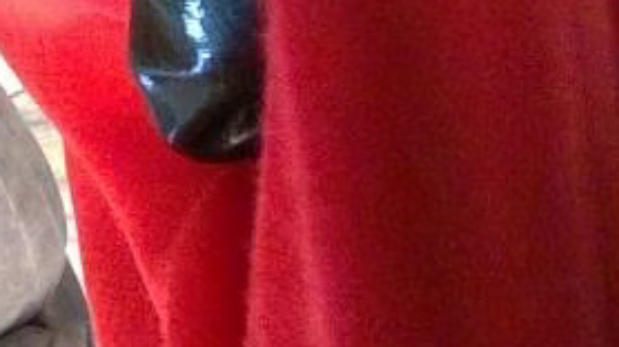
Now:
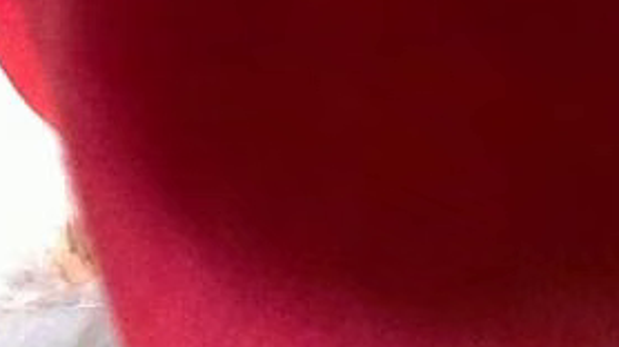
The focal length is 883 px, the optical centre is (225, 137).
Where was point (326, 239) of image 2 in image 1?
out of view
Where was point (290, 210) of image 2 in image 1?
out of view
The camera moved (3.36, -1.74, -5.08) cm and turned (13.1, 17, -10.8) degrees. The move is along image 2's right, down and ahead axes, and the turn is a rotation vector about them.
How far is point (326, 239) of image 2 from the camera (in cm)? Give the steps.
Same point in image 1: out of view, so can't triangulate
Estimated depth ≈ 6.4 cm
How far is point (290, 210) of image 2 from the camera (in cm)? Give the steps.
Same point in image 1: out of view, so can't triangulate
Estimated depth ≈ 6.6 cm
